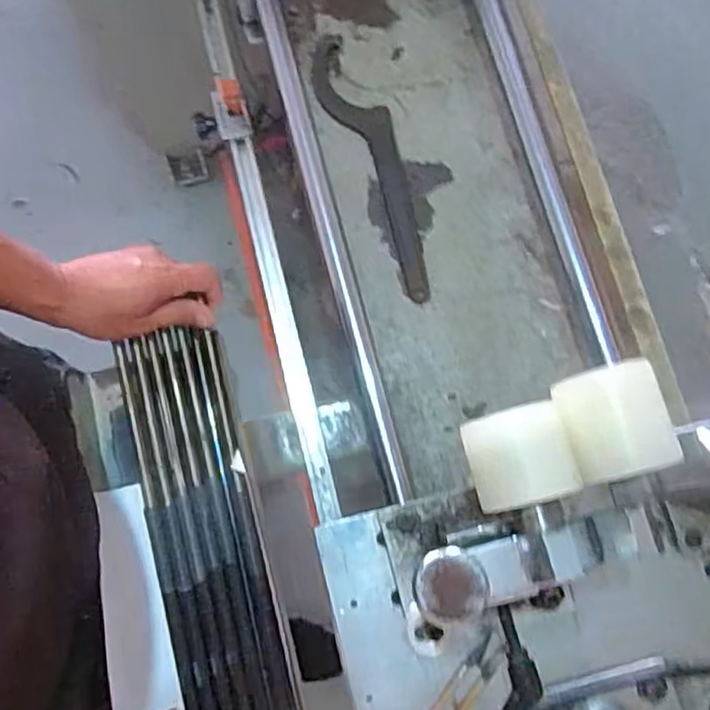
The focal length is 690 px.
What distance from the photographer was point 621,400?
45.2 cm

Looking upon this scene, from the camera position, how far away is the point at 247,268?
1443 mm

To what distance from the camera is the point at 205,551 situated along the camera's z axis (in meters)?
0.570

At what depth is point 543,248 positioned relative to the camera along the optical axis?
2.440ft

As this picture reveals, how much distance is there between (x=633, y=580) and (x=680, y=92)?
4.392 ft

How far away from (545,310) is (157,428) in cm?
41.2

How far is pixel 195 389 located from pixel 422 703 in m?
0.322

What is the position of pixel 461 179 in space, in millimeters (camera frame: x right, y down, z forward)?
(117, -193, 756)

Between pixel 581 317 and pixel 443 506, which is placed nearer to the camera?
pixel 443 506

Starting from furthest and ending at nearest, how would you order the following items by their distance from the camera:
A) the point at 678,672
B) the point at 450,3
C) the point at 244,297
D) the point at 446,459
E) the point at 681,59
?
1. the point at 681,59
2. the point at 244,297
3. the point at 450,3
4. the point at 446,459
5. the point at 678,672

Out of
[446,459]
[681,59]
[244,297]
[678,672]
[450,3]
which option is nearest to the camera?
[678,672]

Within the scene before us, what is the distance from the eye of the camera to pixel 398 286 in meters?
0.734

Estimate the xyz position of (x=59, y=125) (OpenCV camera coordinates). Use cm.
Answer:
(-66.7, -51.7, 154.8)

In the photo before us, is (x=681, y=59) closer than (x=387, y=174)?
No

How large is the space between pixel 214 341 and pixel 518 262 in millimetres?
339

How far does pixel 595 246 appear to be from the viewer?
749mm

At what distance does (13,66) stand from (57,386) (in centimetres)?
132.4

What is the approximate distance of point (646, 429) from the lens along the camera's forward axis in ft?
1.468

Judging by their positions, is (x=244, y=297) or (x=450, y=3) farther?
(x=244, y=297)

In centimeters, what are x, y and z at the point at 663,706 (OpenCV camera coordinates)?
(24.9, 28.4, 55.4)

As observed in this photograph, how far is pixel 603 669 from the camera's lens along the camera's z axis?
0.568 metres

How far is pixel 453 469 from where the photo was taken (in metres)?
0.703

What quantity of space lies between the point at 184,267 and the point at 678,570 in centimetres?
48.6
